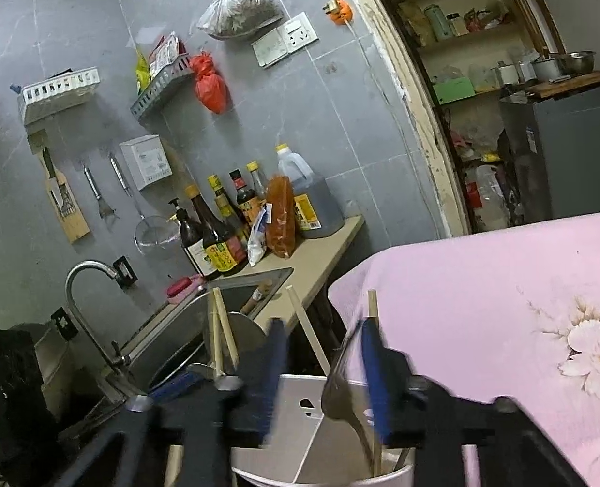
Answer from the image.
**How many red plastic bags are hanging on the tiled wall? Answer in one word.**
One

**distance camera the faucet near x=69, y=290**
49.3 centimeters

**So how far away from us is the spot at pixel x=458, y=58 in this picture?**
140.7 centimeters

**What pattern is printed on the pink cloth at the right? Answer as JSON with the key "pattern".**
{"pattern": "floral"}

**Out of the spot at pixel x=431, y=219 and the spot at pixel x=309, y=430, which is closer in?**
the spot at pixel x=309, y=430

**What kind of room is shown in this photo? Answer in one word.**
Kitchen

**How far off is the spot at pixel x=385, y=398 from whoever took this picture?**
7.3 centimeters

